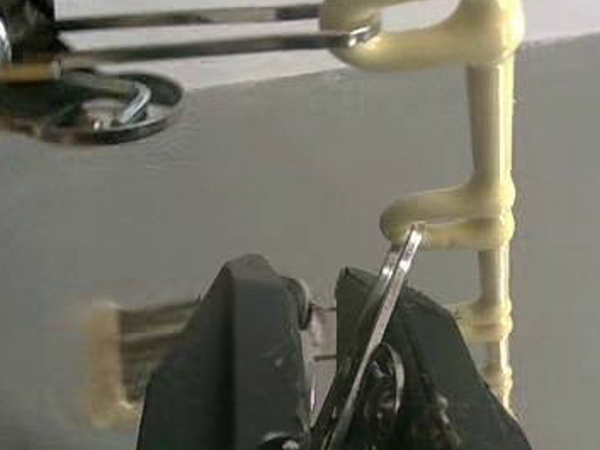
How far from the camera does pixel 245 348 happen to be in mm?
73

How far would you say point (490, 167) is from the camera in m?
0.132

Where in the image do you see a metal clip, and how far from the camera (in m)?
(344, 406), 0.079 m

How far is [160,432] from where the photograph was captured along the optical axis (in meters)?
0.066

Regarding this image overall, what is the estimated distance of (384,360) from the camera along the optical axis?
79 millimetres

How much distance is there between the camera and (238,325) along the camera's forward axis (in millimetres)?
76

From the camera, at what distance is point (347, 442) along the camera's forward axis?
0.079 m

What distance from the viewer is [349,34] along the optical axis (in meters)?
0.088

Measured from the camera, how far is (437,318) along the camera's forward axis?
83 mm
